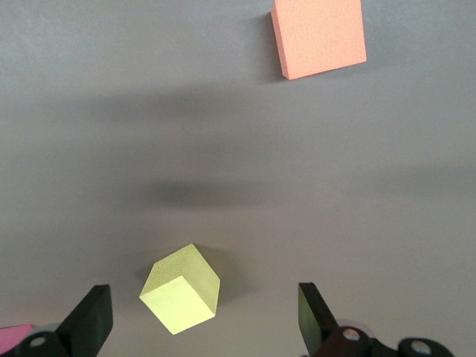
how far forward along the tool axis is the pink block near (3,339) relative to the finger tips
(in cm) Around 25.6 centimetres to go.
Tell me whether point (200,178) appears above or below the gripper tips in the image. In the image, point (200,178) is above the gripper tips.
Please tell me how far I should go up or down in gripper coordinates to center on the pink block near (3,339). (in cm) You'd move 20.4 centimetres down.
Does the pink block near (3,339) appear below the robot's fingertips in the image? Yes.
